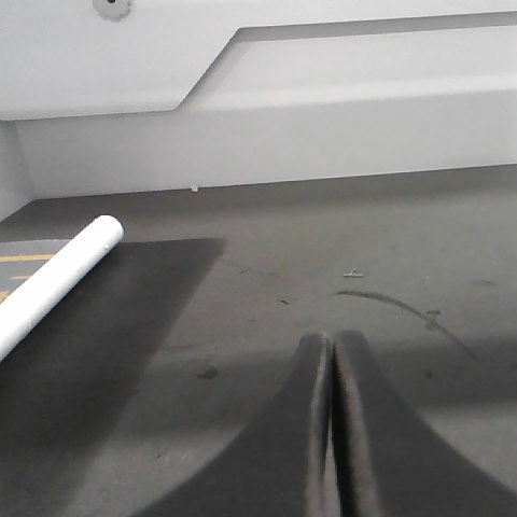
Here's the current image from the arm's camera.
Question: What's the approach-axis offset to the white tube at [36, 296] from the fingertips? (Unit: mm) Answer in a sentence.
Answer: In the gripper's forward direction, the gap from the tips to the white tube at [36, 296] measures 314 millimetres.

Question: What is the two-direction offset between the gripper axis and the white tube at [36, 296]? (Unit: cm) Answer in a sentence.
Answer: The sideways and vertical offset from the gripper's axis to the white tube at [36, 296] is 25.0 centimetres to the left and 14.7 centimetres down.

